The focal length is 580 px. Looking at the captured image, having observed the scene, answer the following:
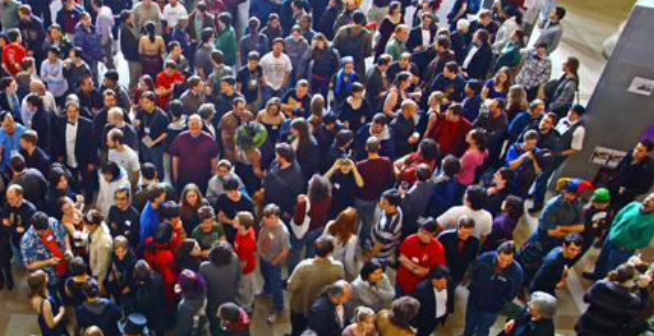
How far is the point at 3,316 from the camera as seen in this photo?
591cm

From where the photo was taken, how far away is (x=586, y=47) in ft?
43.6

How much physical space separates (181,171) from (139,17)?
3.57m

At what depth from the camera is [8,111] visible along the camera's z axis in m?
6.26

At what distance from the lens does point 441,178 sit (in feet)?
21.6

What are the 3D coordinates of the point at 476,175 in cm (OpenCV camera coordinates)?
(182, 8, 767)

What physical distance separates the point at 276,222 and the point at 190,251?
2.84ft

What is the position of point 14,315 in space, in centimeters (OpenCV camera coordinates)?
(-342, 163, 595)

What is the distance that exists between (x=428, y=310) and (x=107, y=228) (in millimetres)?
3044

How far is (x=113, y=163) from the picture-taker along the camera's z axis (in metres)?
5.53

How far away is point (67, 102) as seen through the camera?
6.26 m

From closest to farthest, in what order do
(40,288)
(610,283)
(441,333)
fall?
(40,288)
(610,283)
(441,333)

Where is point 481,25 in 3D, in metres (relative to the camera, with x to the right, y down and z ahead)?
(2.35, -2.25, 9.40)

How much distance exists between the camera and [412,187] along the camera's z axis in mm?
6194

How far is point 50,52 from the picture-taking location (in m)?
7.29

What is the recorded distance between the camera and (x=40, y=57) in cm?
845

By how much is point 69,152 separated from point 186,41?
2.63 m

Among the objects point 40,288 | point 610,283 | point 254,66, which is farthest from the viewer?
point 254,66

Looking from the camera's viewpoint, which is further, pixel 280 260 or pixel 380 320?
pixel 280 260

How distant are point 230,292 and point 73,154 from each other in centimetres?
295

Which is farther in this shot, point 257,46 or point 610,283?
point 257,46

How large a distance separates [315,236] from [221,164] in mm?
1378

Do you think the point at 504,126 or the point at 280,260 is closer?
the point at 280,260
